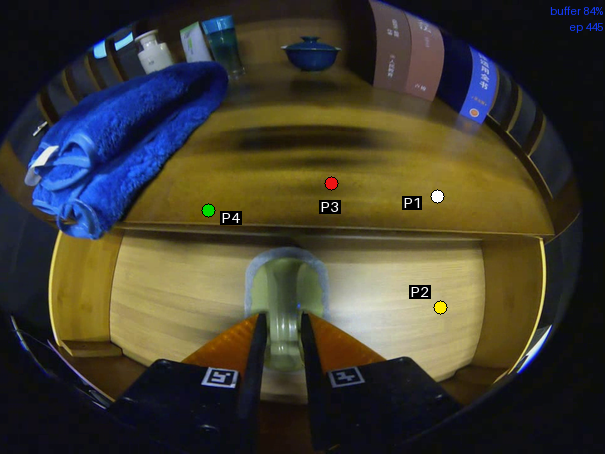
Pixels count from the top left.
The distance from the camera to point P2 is 17.2 centimetres.
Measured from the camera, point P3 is 9.6 centimetres away.
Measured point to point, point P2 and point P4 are 23.9 centimetres apart.
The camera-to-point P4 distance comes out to 9.1 centimetres.
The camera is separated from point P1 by 9.2 centimetres.
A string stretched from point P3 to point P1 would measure 5.9 centimetres.
